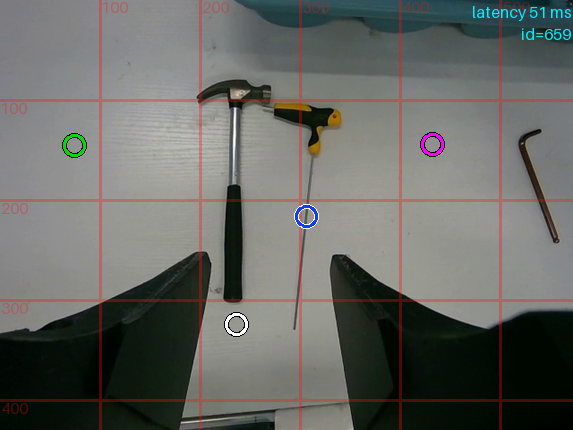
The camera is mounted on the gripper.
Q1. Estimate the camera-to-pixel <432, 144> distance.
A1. 0.424 metres

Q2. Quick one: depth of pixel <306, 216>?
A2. 0.400 metres

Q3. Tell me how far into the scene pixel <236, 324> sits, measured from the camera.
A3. 0.387 metres

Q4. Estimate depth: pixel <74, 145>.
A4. 0.371 metres

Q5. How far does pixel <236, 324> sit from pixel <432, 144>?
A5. 0.315 metres

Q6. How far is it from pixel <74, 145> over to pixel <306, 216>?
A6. 0.263 metres

